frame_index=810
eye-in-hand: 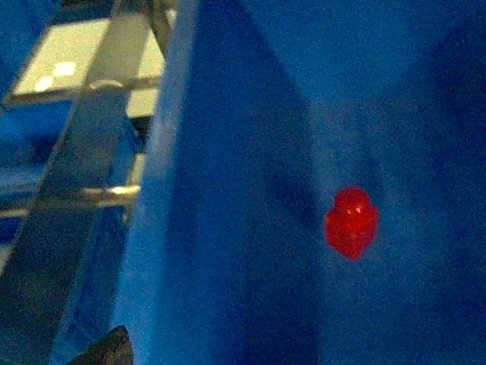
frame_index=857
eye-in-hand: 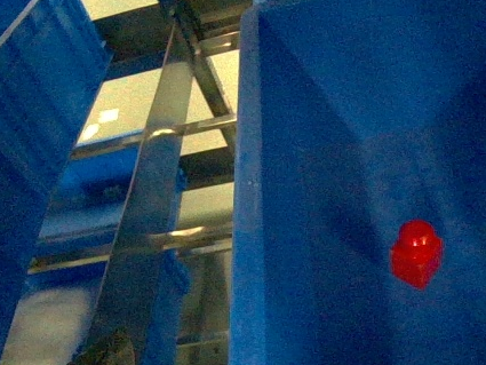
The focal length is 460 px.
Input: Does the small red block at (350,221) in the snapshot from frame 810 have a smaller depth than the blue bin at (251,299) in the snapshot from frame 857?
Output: no
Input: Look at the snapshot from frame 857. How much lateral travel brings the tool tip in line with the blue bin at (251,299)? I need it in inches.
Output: left 1.0 inches
